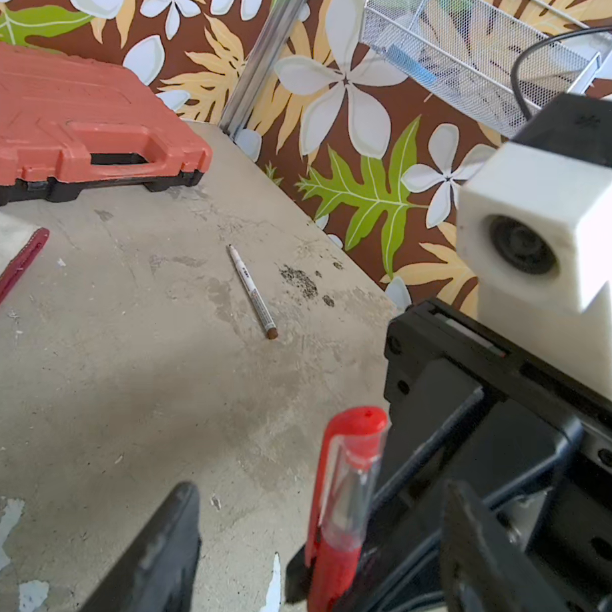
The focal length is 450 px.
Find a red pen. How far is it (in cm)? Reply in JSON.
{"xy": [356, 428], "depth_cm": 9.4}
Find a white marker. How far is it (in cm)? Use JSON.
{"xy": [245, 277], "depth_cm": 49.7}
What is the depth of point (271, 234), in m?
0.619
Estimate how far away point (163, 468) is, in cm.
30.2
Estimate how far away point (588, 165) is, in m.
0.102
